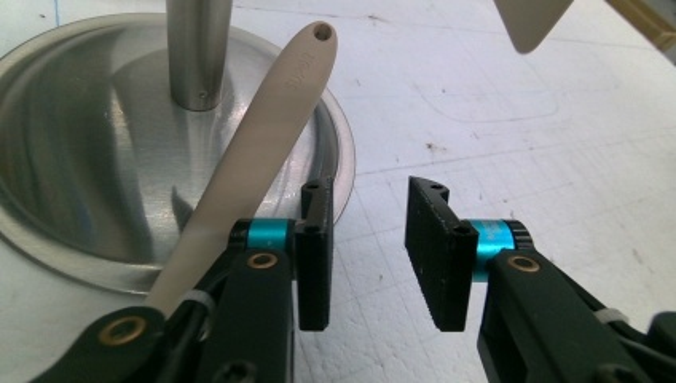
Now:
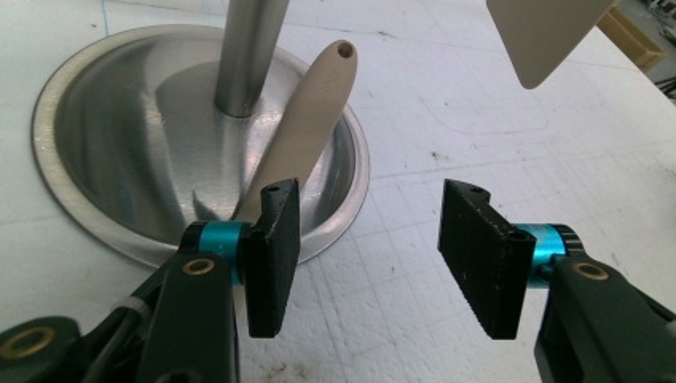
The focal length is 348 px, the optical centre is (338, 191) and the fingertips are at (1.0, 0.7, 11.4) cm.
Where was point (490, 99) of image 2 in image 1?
[492, 84]
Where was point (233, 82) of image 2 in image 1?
[185, 70]
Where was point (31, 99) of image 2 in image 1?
out of view
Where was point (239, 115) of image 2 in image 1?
[198, 108]
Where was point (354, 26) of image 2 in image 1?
[341, 10]
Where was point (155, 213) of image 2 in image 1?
[118, 229]
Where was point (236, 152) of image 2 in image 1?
[201, 150]
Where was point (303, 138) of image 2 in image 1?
[272, 131]
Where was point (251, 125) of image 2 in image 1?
[214, 119]
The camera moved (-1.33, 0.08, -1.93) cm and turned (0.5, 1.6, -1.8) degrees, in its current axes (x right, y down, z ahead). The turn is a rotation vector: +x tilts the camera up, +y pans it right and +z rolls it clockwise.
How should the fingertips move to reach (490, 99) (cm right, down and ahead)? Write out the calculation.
Match in image 1: (492, 84)
Lens distortion: small
With the camera's turn undone = (492, 84) rotated by (-0.5, -1.6, 1.8) degrees = (483, 93)
Shift in x = 483 - 490 = -7 px, too small to triangulate
Depth ~ 28.5 cm
Right of the camera ~ 12.6 cm
Down from the camera ~ -7.6 cm
Offset = (right, down, depth) - fingertips = (12.6, -7.6, 28.5) - (1.0, 0.7, 11.4) = (11.6, -8.3, 17.1) cm
Is that point where the fingertips would close? no
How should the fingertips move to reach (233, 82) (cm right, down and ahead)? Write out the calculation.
Match in image 1: (185, 70)
Lens distortion: small
With the camera's turn undone = (185, 70) rotated by (-0.5, -1.6, 1.8) degrees = (178, 67)
Shift in x = 178 - 233 = -55 px
Pixels from centre = 178 - 338 = -160 px
Depth = (focal length * move right - pixels from centre * move ahead) / shift = (348 * (-1.33) - (-160) * (-1.93)) / (-55) = (-462.84 - 308.8) / (-55) = -771.64 / (-55) = 14.0 cm
Right of the camera = (x - centre x) * depth / focal length = (233 - 338) * 14.0 / 348 = -4.2 cm
Down from the camera = (y - centre y) * depth / focal length = (82 - 191) * 14.0 / 348 = -4.4 cm
Offset = (right, down, depth) - fingertips = (-4.2, -4.4, 14.0) - (1.0, 0.7, 11.4) = (-5.2, -5.1, 2.6) cm
Is that point where the fingertips would close? no
